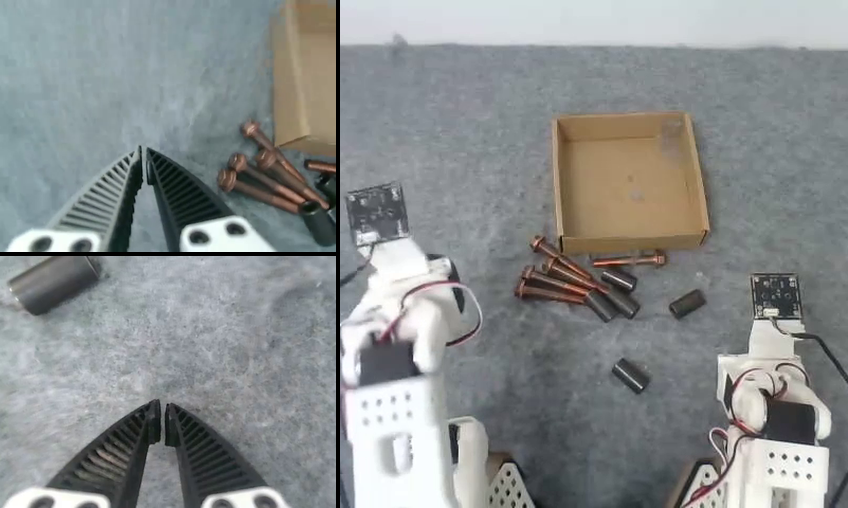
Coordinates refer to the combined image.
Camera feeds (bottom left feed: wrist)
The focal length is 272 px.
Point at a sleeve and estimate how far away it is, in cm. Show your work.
Position in the image: (54, 279)
Opposite edges: (19, 301), (90, 260)
Span in pixels = sqrt((90 - 19)^2 + (301 - 260)^2) = 82 px
Physical span: about 3.5 cm
Depth = focal length * physical span / span in pixels = 272 * 3.5 / 82 = 11.6 cm
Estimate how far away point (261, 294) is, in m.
0.132
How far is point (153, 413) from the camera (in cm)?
11.2
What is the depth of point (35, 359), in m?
0.126
